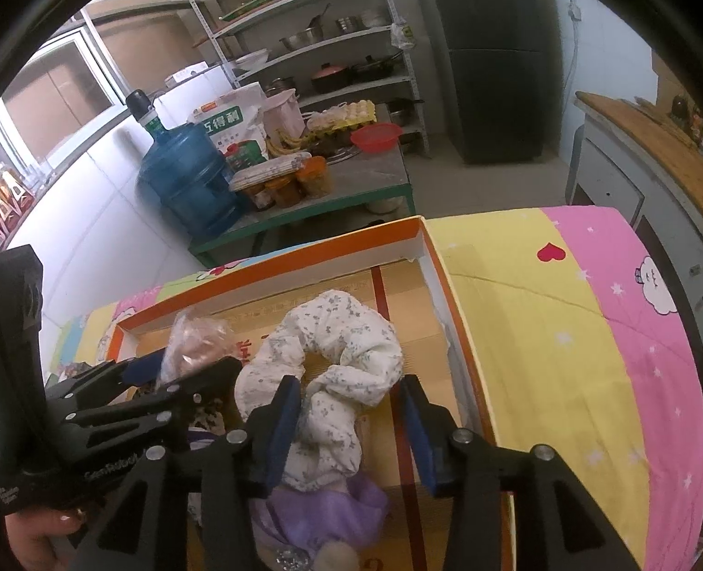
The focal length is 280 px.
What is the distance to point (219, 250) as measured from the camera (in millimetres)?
1099

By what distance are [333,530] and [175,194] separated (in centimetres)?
97.2

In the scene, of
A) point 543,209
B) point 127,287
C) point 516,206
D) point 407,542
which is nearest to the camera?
point 407,542

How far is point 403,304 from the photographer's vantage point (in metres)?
0.165

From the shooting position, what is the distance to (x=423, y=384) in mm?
129

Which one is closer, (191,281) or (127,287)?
(191,281)

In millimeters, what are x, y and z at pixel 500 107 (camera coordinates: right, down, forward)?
(833, -1029, 1201)

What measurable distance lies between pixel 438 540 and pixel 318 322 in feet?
0.414

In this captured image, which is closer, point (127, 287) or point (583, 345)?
point (583, 345)

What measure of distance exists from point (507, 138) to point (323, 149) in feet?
3.852

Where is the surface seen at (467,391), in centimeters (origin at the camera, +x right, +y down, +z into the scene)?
(5.3, 4.8, 11.5)

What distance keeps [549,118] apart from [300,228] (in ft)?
5.662

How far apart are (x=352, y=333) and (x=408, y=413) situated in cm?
4.4

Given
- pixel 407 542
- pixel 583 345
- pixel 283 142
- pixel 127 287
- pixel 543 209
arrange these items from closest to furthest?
1. pixel 407 542
2. pixel 583 345
3. pixel 543 209
4. pixel 127 287
5. pixel 283 142

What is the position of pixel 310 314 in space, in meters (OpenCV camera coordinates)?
(-0.022, 0.016, 0.153)

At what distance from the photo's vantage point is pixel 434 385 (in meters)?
0.127

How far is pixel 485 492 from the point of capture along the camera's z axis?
0.049 m

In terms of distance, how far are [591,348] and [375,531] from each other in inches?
5.65

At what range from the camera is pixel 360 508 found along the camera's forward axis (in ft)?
0.261

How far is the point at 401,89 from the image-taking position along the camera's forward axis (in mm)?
1473

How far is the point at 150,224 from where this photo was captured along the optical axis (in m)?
0.757

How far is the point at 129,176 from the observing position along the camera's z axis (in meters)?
0.660

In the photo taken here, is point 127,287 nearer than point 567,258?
No
